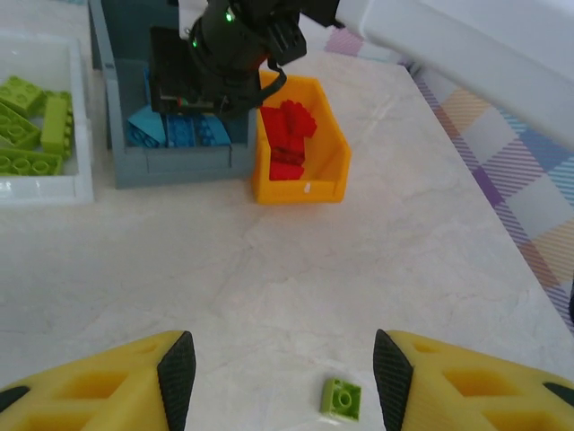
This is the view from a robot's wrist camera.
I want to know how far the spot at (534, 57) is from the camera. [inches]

6.1

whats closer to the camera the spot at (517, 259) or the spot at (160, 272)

spot at (160, 272)

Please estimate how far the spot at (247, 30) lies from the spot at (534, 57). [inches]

6.4

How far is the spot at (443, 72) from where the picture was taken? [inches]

7.0

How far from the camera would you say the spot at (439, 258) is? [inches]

20.3

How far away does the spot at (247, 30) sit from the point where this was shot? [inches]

9.0

